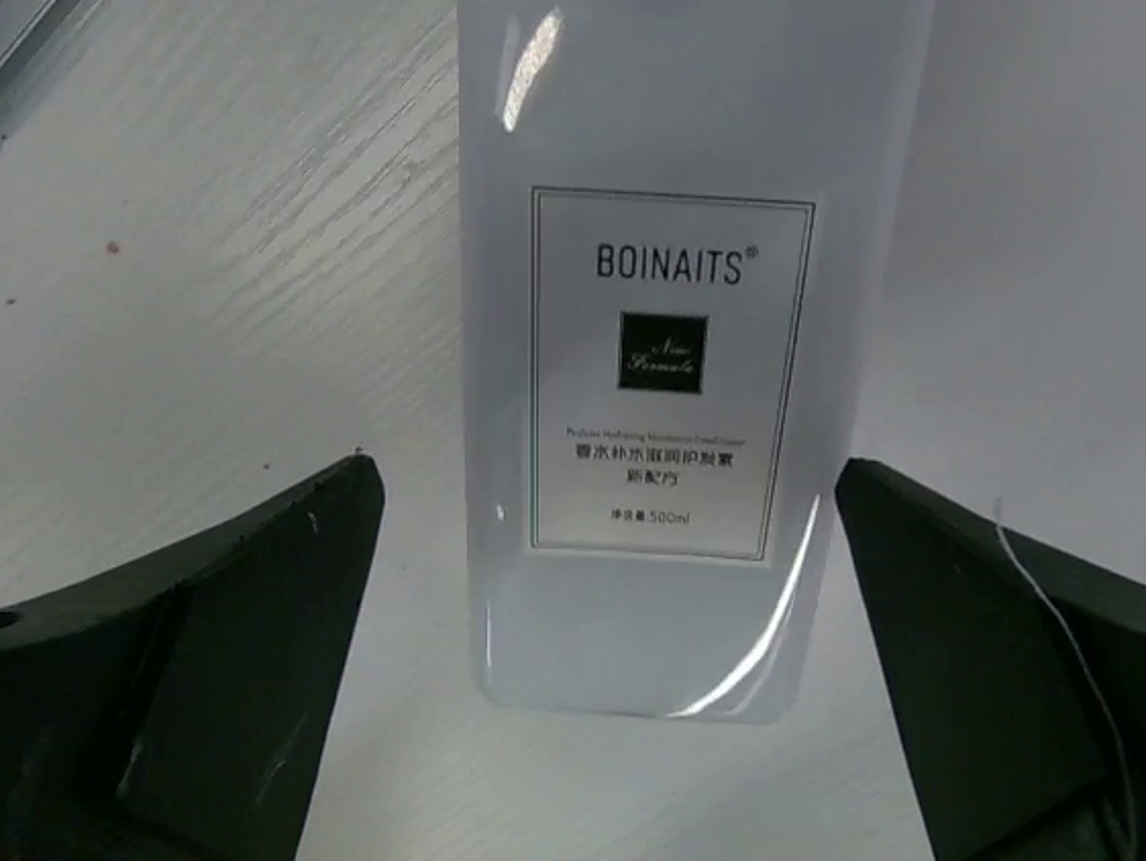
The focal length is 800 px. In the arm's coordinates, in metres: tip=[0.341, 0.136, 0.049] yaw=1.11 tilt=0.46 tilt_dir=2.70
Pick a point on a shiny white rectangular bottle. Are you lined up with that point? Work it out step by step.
Shiny white rectangular bottle: pixel (692, 70)
Going straight down, the gripper lands at: (614, 481)
Error right in the picture ~ 0.011 m
Error up in the picture ~ 0.072 m
Picture right, in the arm's axes = (cos(yaw), sin(yaw)) = (cos(1.11), sin(1.11)) = (0.445, 0.896)
Picture up, in the arm's axes = (-sin(yaw), cos(yaw)) = (-0.896, 0.445)
Move = error right * picture right + error up * picture up = 0.011 * (0.445, 0.896) + 0.072 * (-0.896, 0.445) = (-0.060, 0.042) m
Target = tip + move = (0.341, 0.136) + (-0.060, 0.042) = (0.281, 0.178) m
Length of the move = sqrt((-0.060)**2 + 0.042**2) = 0.073 m
Lined up (within 0.02 m)? 0.073 >= 0.02, so no
